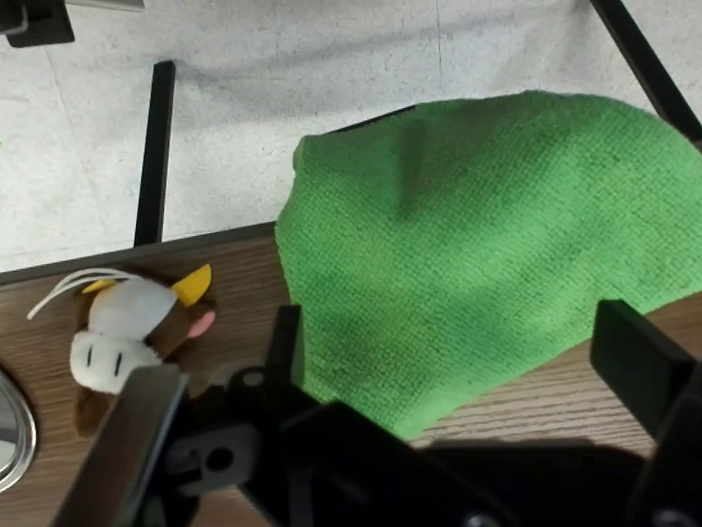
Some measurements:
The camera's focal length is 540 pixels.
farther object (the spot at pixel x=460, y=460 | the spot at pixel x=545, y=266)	The spot at pixel x=545, y=266
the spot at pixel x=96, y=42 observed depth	90.2 centimeters
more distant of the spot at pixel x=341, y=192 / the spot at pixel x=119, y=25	The spot at pixel x=119, y=25
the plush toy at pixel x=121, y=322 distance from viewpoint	20.0 centimeters
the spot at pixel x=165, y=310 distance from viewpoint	21.2 centimeters
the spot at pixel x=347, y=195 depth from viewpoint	20.0 centimeters
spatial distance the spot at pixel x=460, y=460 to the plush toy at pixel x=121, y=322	15.1 centimeters
